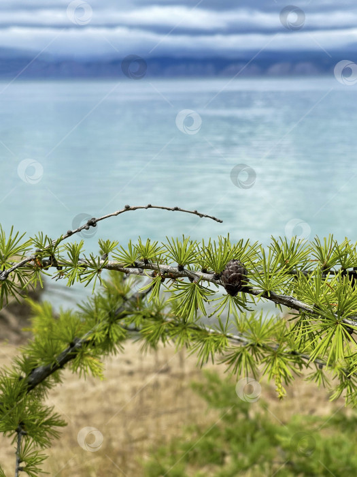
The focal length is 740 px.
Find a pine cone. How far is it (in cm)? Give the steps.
Location: (234, 277)
Endpoints: (232, 296), (236, 260)
Size in pixels = sqrt((236 - 232)^2 + (296 - 260)^2) = 36 px
Real size: about 2.7 cm
Distance = focal length * real size / size in pixels = 740 * 2.7 / 36 = 55.5 cm
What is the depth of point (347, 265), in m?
0.627
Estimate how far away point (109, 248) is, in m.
0.614
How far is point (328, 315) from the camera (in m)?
0.543
